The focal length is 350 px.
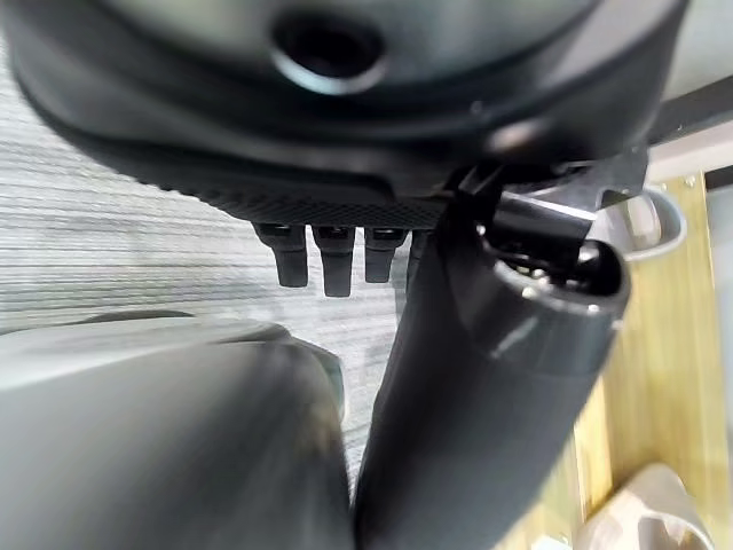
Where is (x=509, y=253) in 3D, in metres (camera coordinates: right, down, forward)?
(0.023, -0.006, 0.064)

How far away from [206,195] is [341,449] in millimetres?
85

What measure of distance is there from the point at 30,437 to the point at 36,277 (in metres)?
0.559

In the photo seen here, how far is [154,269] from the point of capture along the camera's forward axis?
1.815ft

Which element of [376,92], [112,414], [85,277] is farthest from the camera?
[85,277]

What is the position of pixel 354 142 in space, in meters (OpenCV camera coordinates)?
(-0.004, -0.022, 0.052)

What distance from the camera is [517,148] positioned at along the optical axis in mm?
55

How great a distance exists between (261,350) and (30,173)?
59.8cm

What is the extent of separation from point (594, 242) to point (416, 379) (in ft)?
0.145

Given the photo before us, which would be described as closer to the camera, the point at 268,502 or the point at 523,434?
the point at 523,434

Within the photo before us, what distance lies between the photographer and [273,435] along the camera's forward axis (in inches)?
4.25

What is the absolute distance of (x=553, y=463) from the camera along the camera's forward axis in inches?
2.92

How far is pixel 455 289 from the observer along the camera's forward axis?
0.063 meters

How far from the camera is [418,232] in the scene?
97 millimetres

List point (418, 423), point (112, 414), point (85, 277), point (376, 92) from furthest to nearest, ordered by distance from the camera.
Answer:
point (85, 277), point (112, 414), point (418, 423), point (376, 92)

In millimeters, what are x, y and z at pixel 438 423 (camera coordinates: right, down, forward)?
(11, 27, 70)

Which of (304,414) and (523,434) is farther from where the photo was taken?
(304,414)

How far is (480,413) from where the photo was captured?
0.065 metres

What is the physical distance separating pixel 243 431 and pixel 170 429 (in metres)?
0.020

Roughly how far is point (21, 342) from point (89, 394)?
0.090m

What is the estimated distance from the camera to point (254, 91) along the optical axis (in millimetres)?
46

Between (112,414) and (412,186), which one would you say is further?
(112,414)

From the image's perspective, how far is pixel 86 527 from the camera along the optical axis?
0.253 ft
